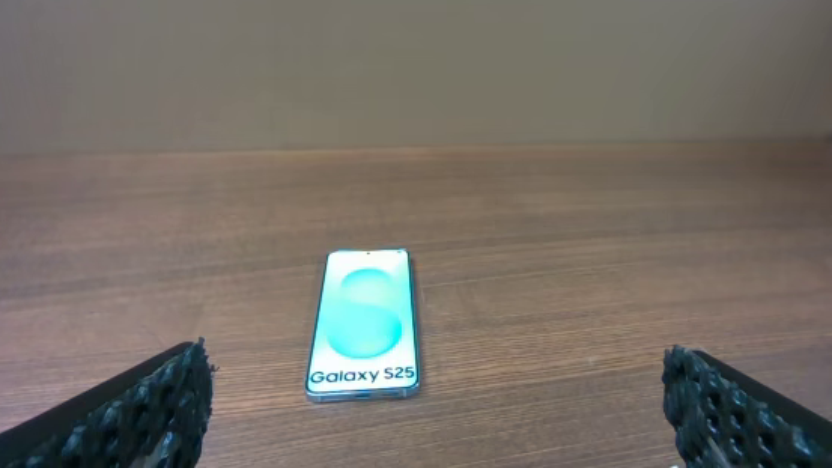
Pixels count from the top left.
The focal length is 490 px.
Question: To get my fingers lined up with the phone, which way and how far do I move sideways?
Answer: left 2.0 inches

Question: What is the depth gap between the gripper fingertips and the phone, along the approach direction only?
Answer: ~6.3 inches

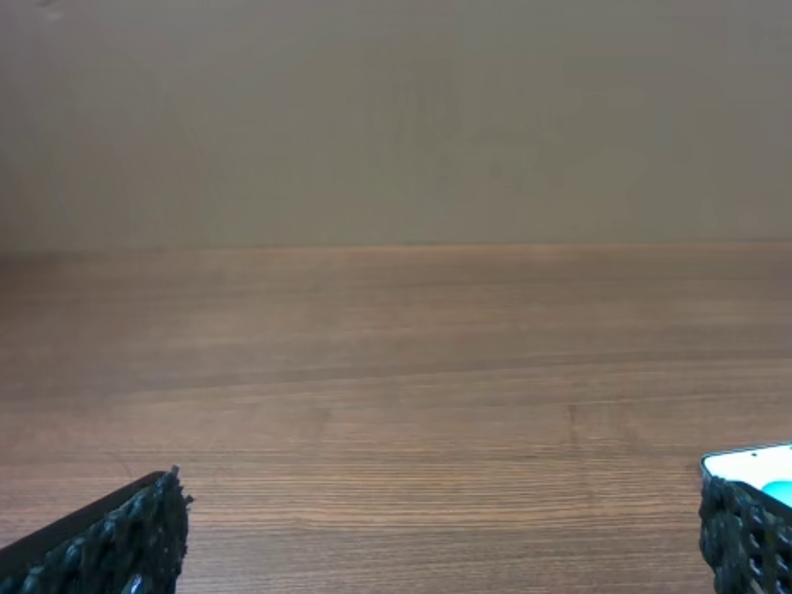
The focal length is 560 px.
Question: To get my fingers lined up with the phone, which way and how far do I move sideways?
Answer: right 7.4 inches

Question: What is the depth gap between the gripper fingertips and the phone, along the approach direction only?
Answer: ~6.9 inches

